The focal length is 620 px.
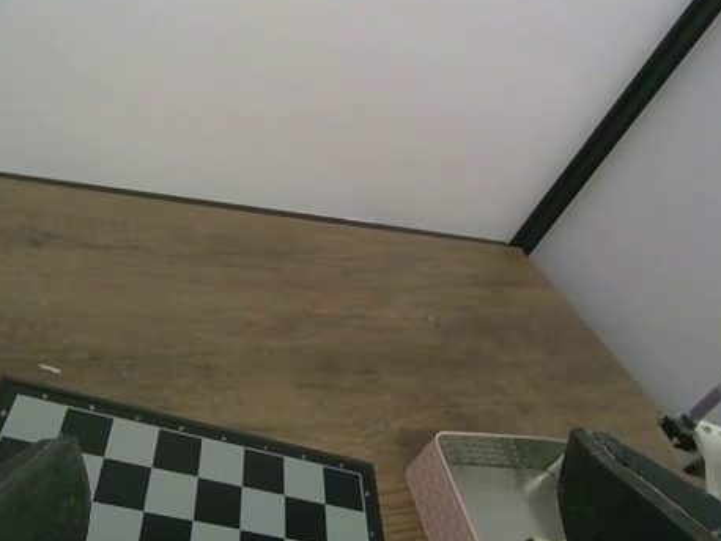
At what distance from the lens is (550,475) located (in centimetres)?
61.0

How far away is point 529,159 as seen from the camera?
3.085 feet

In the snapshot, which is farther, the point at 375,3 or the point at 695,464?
the point at 375,3

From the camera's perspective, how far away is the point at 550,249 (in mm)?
1038

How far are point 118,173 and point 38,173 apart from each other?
81 millimetres

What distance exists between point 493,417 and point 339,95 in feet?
1.298

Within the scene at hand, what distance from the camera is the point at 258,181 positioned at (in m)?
0.751

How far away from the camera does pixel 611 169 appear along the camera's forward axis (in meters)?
0.959

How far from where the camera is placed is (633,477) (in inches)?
3.06

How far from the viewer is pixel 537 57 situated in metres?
0.807

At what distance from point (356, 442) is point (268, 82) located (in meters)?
0.389

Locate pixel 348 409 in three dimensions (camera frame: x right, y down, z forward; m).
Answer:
(-0.011, 0.124, 0.556)

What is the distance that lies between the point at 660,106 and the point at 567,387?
0.446 metres

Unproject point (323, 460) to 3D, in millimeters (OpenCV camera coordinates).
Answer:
(-29, 145, 478)

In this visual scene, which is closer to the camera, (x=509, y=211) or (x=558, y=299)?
(x=558, y=299)

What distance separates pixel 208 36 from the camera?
0.598 metres

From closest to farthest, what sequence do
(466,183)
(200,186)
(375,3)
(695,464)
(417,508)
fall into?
(695,464)
(417,508)
(375,3)
(200,186)
(466,183)
